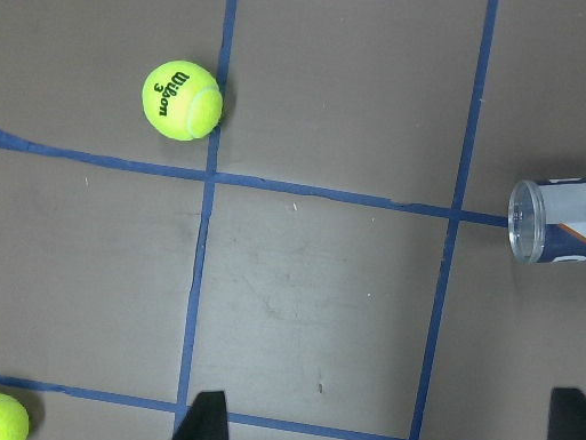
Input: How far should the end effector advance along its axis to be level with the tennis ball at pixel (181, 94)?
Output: 30.7 centimeters.
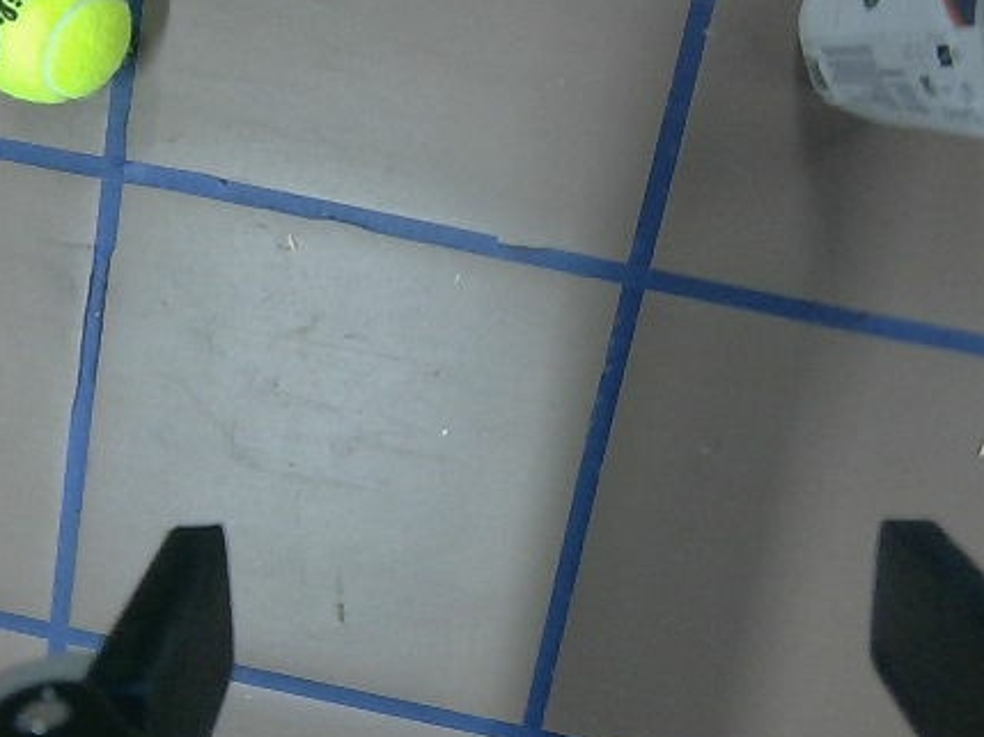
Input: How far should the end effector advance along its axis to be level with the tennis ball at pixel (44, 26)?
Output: 26.2 centimeters.
